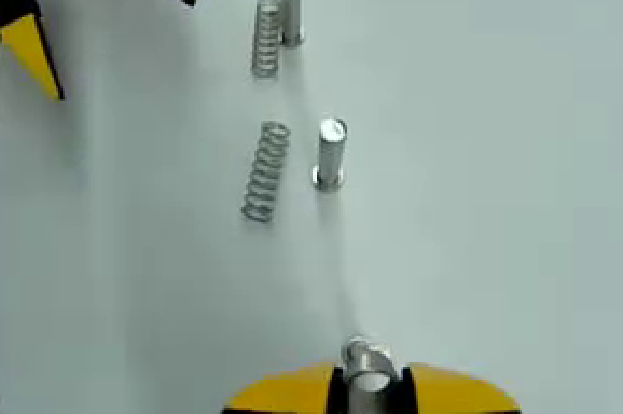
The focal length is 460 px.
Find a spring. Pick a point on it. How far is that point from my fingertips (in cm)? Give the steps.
Where the fingertips would meet: at (388, 361), depth ≈ 12.5 cm
Spring: at (272, 147), depth ≈ 24.0 cm
Ahead = object depth - fingertip depth = 24.0 - 12.5 = 11.5 cm
Right of the fingertips ≈ -5.9 cm
Down from the fingertips ≈ -6.5 cm
Straight-line distance = √(ahead² + right² + down²) = √(11.5² + (-5.9)² + (-6.5)²) = 14.5 cm
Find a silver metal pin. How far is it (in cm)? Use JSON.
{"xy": [326, 175], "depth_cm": 22.5}
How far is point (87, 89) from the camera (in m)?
0.24
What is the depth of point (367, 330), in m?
0.21
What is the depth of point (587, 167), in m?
0.27
